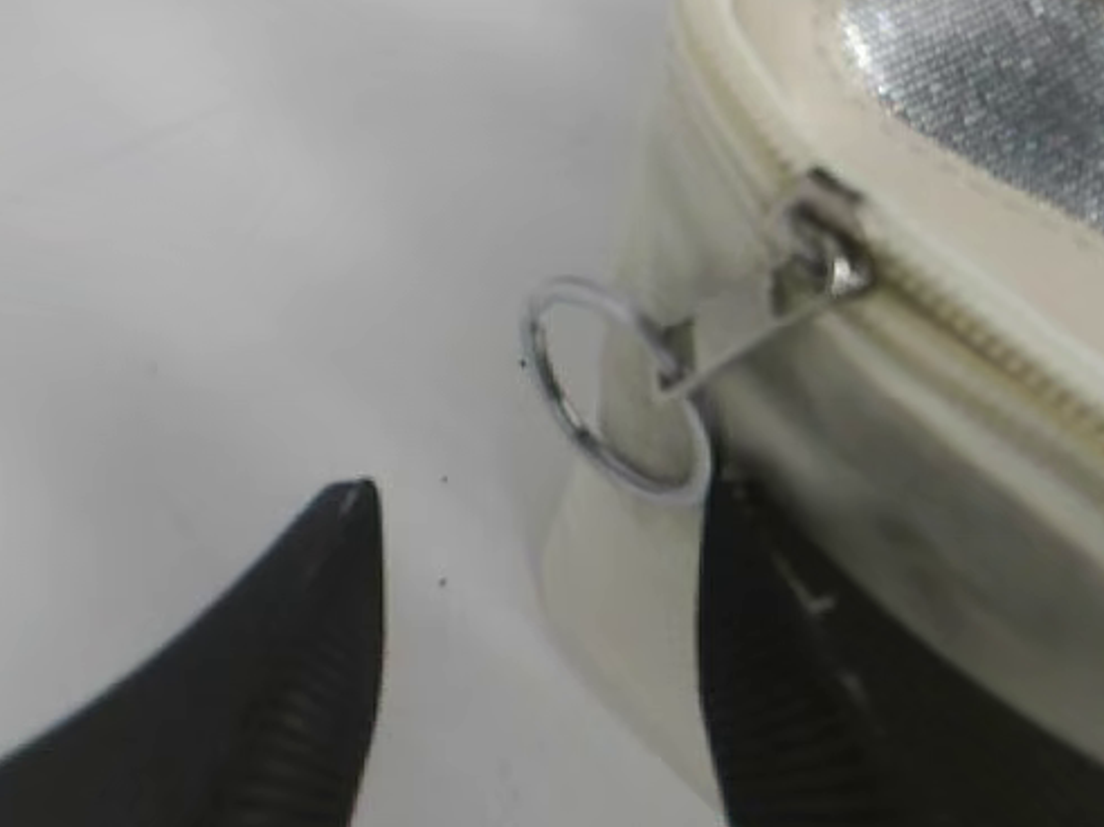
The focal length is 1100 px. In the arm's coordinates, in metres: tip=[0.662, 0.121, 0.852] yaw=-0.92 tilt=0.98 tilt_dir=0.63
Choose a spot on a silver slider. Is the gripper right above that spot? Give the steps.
Silver slider: at (821, 257)
Where the gripper would land: (513, 762)
Offset right in the picture ~ 0.022 m
Offset up in the picture ~ 0.014 m
Picture right, in the arm's axes = (cos(yaw), sin(yaw)) = (cos(-0.92), sin(-0.92)) = (0.606, -0.796)
Picture up, in the arm's axes = (-sin(yaw), cos(yaw)) = (0.796, 0.606)
Move = offset right * picture right + offset up * picture up = 0.022 * (0.606, -0.796) + 0.014 * (0.796, 0.606) = (0.024, -0.009) m
Goal = tip + move = (0.662, 0.121) + (0.024, -0.009) = (0.686, 0.112) m
Length of the move = sqrt(0.024**2 + (-0.009)**2) = 0.026 m
Lined up (within 0.02 m)? 0.026 >= 0.02, so no
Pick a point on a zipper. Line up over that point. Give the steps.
Zipper: at (1012, 360)
Where the gripper would land: (513, 762)
Offset right in the picture ~ 0.036 m
Offset up in the picture ~ 0.004 m
Picture right, in the arm's axes = (cos(yaw), sin(yaw)) = (cos(-0.92), sin(-0.92)) = (0.606, -0.796)
Picture up, in the arm's axes = (-sin(yaw), cos(yaw)) = (0.796, 0.606)
Move = offset right * picture right + offset up * picture up = 0.036 * (0.606, -0.796) + 0.004 * (0.796, 0.606) = (0.025, -0.026) m
Goal = tip + move = (0.662, 0.121) + (0.025, -0.026) = (0.687, 0.095) m
Length of the move = sqrt(0.025**2 + (-0.026)**2) = 0.036 m
Already lined up (within 0.02 m)? 0.036 >= 0.02, so no
